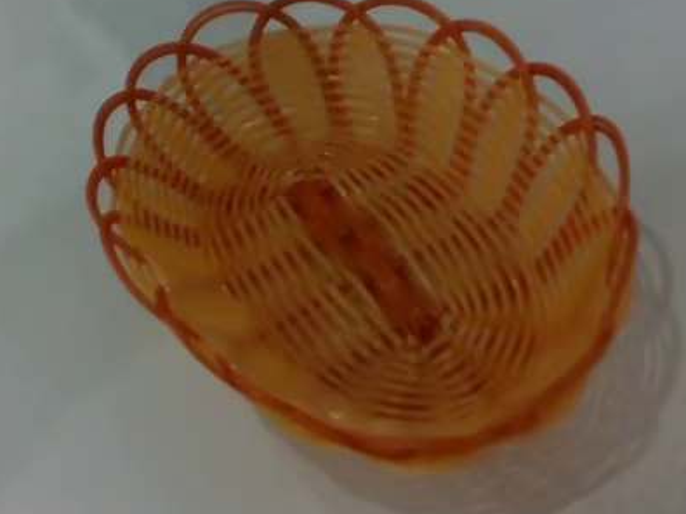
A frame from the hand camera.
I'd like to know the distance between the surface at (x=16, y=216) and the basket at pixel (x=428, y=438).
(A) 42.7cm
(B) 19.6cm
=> (B)
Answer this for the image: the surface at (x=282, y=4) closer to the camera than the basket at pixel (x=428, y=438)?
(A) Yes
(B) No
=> (B)
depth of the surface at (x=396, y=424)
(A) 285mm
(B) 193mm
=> (A)
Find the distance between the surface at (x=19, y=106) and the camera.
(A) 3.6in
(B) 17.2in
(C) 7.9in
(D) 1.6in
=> (B)
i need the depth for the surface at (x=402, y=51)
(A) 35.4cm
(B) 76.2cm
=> (A)
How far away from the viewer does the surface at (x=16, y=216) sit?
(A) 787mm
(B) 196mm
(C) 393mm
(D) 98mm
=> (C)
